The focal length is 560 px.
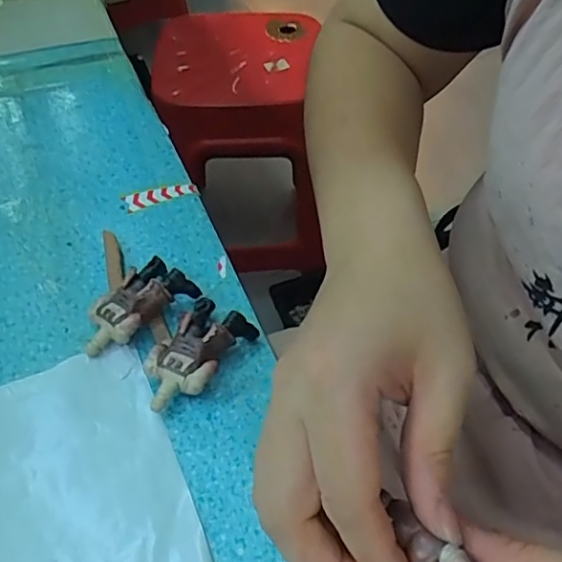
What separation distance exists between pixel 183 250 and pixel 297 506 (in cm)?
18.2

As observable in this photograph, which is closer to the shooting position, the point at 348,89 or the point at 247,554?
the point at 247,554

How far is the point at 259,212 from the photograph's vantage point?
1.393 metres

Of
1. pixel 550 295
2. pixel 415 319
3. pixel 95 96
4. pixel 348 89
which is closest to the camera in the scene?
pixel 415 319

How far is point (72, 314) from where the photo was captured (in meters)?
0.301

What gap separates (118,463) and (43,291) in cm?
11.0

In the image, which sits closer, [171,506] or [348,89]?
[171,506]

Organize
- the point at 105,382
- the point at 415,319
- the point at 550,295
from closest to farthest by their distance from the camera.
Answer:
1. the point at 415,319
2. the point at 550,295
3. the point at 105,382

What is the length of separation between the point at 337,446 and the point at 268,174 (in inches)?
46.83

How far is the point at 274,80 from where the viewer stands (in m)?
0.974

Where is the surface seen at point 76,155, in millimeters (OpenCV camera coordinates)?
(-137, -84, 377)

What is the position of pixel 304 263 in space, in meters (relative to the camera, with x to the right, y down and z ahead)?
(0.048, -0.036, 1.145)

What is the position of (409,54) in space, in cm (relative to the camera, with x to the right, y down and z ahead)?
(8.1, -14.2, 35.0)

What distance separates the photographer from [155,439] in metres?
0.259

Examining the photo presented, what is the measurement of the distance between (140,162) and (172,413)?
0.187 meters

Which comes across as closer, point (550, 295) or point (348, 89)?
point (550, 295)

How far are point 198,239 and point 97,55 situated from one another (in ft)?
0.745

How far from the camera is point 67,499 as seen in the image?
0.239 m

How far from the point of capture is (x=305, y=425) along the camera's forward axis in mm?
186

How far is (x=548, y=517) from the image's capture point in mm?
286

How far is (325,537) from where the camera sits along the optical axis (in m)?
0.185

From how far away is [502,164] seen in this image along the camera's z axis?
261 mm

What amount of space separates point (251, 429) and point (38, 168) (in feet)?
0.745
